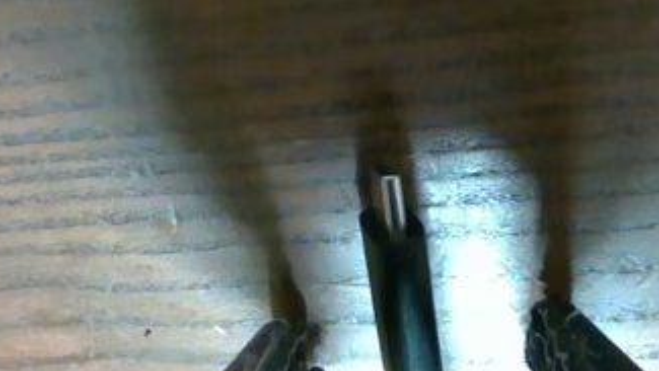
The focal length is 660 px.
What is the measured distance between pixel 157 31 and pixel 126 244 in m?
0.033

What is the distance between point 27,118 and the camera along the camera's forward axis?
83 millimetres

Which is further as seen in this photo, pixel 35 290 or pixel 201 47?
pixel 35 290

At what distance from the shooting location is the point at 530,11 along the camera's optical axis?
0.067 metres

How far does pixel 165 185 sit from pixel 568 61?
52 mm

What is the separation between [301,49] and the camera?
0.073 metres

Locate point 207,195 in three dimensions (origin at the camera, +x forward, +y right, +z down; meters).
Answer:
(0.087, -0.015, 0.001)

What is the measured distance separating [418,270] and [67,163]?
47mm

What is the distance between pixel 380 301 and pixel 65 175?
4.4 cm

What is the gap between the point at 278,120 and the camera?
7.9 centimetres

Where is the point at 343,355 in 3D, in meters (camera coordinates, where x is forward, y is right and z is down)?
(0.103, 0.002, 0.026)

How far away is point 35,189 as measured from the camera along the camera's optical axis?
9.0 cm

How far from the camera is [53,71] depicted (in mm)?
79

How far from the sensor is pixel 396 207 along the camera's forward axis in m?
0.081

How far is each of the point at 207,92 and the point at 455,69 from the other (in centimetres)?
2.9

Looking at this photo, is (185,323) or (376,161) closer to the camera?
(376,161)

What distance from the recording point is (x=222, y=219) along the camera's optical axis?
8.9 cm

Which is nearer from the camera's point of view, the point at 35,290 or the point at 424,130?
the point at 424,130

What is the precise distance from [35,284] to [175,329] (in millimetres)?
21

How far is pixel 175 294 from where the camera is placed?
99mm

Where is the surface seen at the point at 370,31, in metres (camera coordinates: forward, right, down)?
(0.071, 0.005, -0.017)
